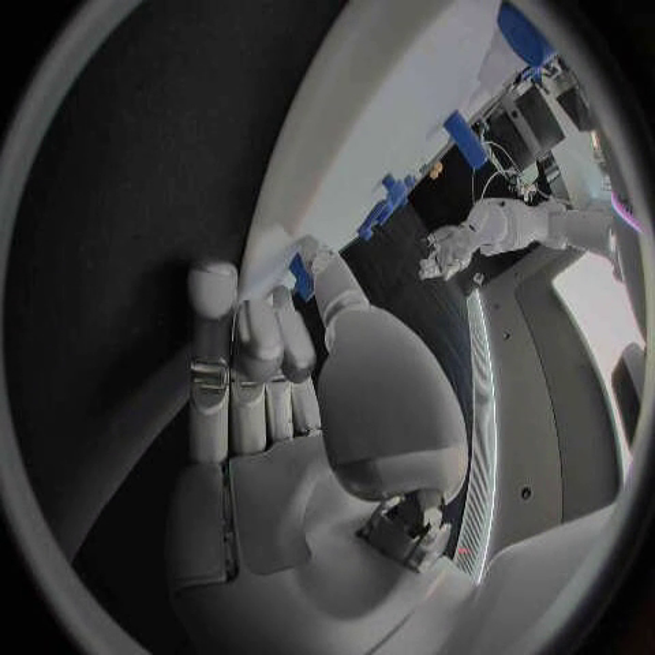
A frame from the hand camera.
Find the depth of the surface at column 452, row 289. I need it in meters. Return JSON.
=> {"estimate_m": 1.910}
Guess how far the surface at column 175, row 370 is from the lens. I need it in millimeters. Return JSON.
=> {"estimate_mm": 99}
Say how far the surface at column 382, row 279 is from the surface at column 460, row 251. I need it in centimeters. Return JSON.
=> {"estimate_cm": 87.4}
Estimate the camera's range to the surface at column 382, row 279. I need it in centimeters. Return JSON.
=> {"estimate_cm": 120.0}
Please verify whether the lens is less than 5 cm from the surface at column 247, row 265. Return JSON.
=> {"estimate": false}
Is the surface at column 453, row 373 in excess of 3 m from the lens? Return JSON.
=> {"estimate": false}
